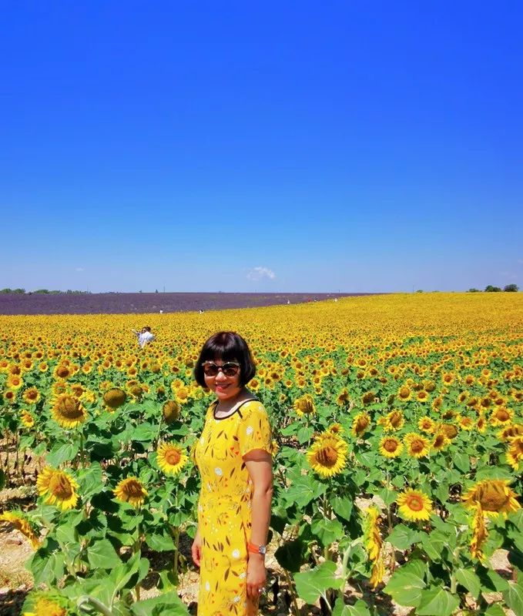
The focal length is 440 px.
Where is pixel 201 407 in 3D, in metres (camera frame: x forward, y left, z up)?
(5.11, 0.70, -1.16)

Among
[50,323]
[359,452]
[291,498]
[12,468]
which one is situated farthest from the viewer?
[50,323]

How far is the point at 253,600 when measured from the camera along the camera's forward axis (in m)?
2.11

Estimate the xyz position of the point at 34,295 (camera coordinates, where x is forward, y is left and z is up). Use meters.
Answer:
(55.59, 28.82, 1.61)

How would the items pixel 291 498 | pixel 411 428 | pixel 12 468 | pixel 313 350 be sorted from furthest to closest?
1. pixel 313 350
2. pixel 12 468
3. pixel 411 428
4. pixel 291 498

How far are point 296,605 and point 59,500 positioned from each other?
5.60ft

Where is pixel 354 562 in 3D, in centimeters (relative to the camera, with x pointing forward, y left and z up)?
(255, -54, -148)

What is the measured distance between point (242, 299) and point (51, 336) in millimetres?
43179

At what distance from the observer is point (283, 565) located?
2629 millimetres

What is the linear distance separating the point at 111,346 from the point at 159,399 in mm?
7374

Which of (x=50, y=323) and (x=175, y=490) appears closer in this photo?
(x=175, y=490)

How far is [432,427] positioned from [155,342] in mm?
10981

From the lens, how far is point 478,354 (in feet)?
38.3

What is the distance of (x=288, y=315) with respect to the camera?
33062mm

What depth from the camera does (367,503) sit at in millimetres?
5020

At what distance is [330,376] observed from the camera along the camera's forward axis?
8.29m

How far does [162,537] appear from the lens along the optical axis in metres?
2.92

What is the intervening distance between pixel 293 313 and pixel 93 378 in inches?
1140

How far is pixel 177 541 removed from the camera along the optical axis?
10.9ft

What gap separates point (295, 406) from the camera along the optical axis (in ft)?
13.8

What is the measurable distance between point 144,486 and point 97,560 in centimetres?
84

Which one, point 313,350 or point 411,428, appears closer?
point 411,428

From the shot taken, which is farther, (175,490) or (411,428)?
(411,428)
